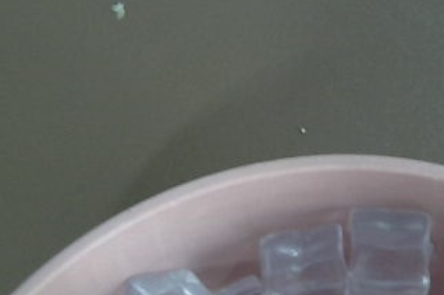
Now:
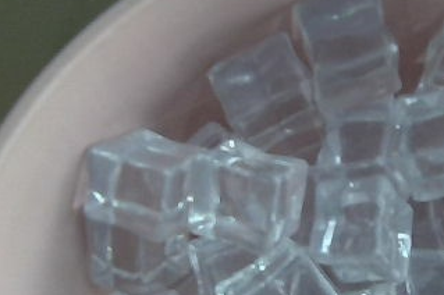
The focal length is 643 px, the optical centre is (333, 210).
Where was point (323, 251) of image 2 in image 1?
out of view
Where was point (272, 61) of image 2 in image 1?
[318, 250]
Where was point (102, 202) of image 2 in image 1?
out of view
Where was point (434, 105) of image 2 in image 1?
out of view
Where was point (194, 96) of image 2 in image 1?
[241, 255]
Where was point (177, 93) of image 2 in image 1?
[227, 250]
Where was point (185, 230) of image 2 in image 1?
out of view
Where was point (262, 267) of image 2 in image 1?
out of view
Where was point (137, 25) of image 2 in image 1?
[202, 201]
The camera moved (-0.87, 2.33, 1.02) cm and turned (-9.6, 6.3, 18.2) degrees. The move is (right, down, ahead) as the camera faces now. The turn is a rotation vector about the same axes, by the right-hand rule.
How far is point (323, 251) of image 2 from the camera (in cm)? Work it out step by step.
Match in image 1: out of view, so can't triangulate
Estimated depth ≈ 16.4 cm
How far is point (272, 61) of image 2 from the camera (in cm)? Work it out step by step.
Match in image 1: (318, 250)
Lens distortion: small
Corrected for the turn = (318, 250) rotated by (9.6, -6.3, -18.2) degrees = (244, 158)
Disparity in y = 158 − 61 = 97 px
Pixels from centre = 158 − 210 = -52 px
Depth = (focal length × move down − pixels from centre × move ahead) ÷ disparity = (643 × 2.33 − (-52) × 1.02) ÷ 97 = (1498.19 − (-53.04)) ÷ 97 = 1551.23 ÷ 97 = 16.0 cm
